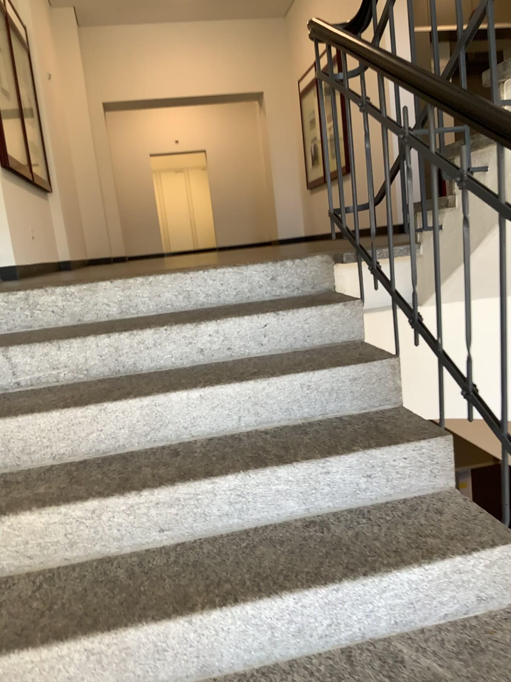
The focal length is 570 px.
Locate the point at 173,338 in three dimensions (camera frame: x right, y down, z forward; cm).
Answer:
(-28, 2, 199)

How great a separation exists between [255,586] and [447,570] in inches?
16.8

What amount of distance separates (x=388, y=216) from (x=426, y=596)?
1168 millimetres

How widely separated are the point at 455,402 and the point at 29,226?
359cm

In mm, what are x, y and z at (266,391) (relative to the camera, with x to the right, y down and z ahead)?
(36, 178, 1754)

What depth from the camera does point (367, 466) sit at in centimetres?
152

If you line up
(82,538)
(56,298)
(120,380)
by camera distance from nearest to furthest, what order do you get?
(82,538) < (120,380) < (56,298)

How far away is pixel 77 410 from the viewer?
1.65 meters

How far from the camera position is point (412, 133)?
5.49ft

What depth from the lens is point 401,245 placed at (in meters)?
2.23

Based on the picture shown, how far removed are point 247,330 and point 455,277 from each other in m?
0.71

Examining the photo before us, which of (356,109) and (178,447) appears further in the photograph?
(356,109)

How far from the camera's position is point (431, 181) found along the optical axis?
1598 millimetres

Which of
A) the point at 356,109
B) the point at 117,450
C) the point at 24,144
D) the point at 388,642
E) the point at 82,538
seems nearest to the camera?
the point at 388,642

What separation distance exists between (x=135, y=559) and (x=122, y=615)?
212mm

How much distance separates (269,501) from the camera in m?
1.48

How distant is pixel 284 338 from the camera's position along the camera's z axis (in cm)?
204

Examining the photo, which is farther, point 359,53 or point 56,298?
point 56,298

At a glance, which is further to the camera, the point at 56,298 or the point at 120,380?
the point at 56,298

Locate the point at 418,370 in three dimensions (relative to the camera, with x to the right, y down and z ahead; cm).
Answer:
(70, 16, 245)

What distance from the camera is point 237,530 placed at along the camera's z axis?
1.48 metres

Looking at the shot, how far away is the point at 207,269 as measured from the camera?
237 cm

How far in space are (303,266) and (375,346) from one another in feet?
1.44
